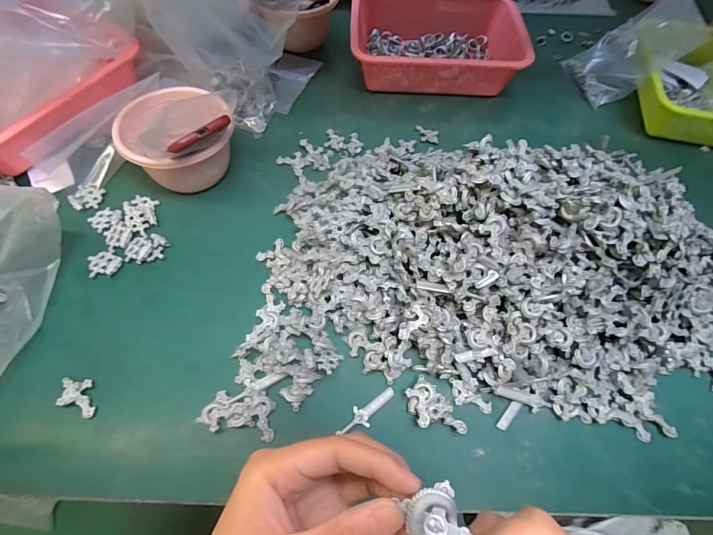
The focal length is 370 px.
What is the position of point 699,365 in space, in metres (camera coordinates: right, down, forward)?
(0.396, 0.114, 0.434)

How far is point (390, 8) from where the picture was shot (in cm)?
72.8

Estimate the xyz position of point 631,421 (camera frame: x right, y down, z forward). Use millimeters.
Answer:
(289, 162, 393)

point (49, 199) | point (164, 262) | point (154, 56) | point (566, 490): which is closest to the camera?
point (566, 490)

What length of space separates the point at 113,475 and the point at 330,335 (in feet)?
0.84

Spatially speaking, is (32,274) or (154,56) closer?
(32,274)

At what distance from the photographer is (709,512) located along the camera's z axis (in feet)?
1.18

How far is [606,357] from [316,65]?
2.155 feet

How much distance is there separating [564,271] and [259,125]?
1.631ft

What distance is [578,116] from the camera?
26.79 inches

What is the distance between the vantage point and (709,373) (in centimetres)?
43.0

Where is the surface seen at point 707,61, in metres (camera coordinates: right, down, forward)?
(0.686, -0.400, 0.744)

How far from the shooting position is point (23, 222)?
1.391ft

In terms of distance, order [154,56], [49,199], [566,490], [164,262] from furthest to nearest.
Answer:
[154,56] > [164,262] > [49,199] > [566,490]

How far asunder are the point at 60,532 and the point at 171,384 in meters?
0.89

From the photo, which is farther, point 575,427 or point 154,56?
point 154,56

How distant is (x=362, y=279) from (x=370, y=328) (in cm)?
6.1

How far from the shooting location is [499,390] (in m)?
0.40

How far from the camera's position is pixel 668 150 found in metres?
0.65

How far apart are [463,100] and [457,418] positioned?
553 mm

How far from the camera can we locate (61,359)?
40.4 cm

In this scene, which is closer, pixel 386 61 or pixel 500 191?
pixel 500 191

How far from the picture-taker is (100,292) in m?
0.46
